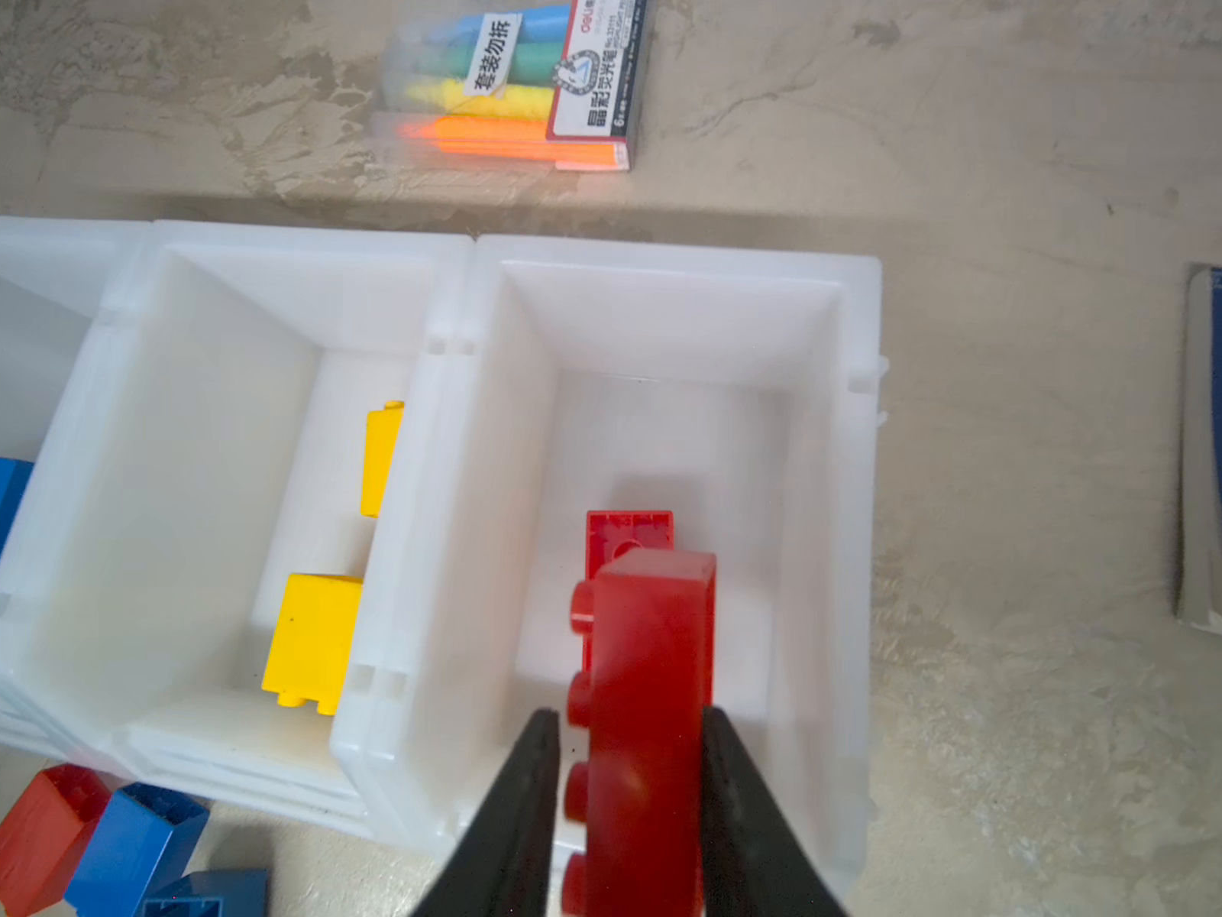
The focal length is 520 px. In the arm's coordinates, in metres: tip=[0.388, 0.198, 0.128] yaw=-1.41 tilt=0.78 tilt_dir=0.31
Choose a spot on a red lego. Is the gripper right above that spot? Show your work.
Red lego: pixel (27, 861)
Spot straight below the gripper: (622, 746)
Gap right in the image ≈ -0.250 m
Gap up in the image ≈ -0.063 m
Image right, in the arm's axes = (cos(yaw), sin(yaw)) = (cos(-1.41), sin(-1.41)) = (0.160, -0.987)
Image up, in the arm's axes = (-sin(yaw), cos(yaw)) = (0.987, 0.160)
Move = gap right × image right + gap up × image up = -0.250 × (0.160, -0.987) + (-0.063) × (0.987, 0.160) = (-0.102, 0.237) m
Target = tip + move = (0.388, 0.198) + (-0.102, 0.237) = (0.286, 0.435) m
Distance to move = √((-0.102)² + 0.237²) = 0.258 m
Lined up (within 0.02 m)? 0.258 ≥ 0.02, so no
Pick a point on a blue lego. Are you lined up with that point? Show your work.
Blue lego: pixel (150, 826)
Spot straight below the gripper: (622, 746)
Gap right in the image ≈ -0.197 m
Gap up in the image ≈ -0.049 m
Image right, in the arm's axes = (cos(yaw), sin(yaw)) = (cos(-1.41), sin(-1.41)) = (0.160, -0.987)
Image up, in the arm's axes = (-sin(yaw), cos(yaw)) = (0.987, 0.160)
Move = gap right × image right + gap up × image up = -0.197 × (0.160, -0.987) + (-0.049) × (0.987, 0.160) = (-0.080, 0.187) m
Target = tip + move = (0.388, 0.198) + (-0.080, 0.187) = (0.308, 0.385) m
Distance to move = √((-0.080)² + 0.187²) = 0.203 m
Lined up (within 0.02 m)? 0.203 ≥ 0.02, so no
